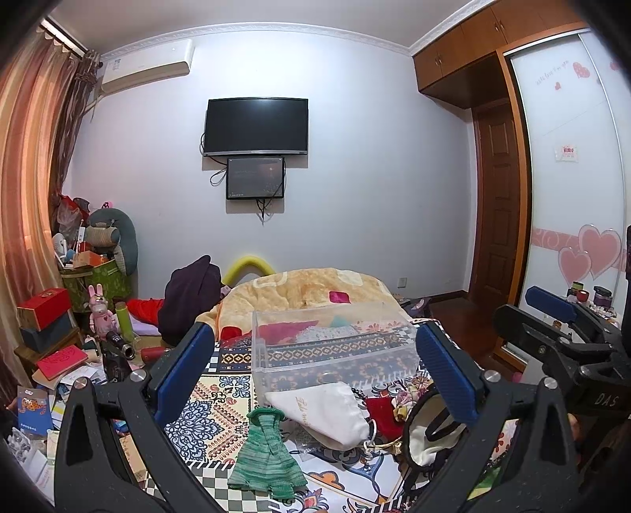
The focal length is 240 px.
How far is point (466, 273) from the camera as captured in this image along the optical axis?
2.250 metres

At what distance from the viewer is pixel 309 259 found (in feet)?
5.977

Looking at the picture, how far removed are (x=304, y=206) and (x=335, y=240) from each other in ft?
1.136

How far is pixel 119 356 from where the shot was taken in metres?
0.513

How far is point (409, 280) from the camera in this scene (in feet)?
6.846

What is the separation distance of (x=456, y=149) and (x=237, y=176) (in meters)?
2.054

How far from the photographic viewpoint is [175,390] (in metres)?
0.067

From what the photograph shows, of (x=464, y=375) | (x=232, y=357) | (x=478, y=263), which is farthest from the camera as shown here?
(x=478, y=263)

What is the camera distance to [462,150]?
198.5 cm

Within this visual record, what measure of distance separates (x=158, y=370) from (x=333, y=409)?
224mm

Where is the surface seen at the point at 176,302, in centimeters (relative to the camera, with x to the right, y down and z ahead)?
(-55.9, 18.8, 84.8)

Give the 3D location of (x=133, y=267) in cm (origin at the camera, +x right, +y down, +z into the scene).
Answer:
(-128.0, 8.5, 134.5)

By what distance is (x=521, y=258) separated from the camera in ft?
3.412

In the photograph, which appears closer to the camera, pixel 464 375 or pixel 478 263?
pixel 464 375

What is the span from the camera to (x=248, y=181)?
153.4 centimetres

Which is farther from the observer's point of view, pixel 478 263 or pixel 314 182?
pixel 478 263

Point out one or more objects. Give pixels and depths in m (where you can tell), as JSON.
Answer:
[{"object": "clear bin", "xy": [335, 347]}, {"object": "white pouch", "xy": [327, 414], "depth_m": 0.224}]

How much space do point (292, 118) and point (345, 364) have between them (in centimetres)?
166.5
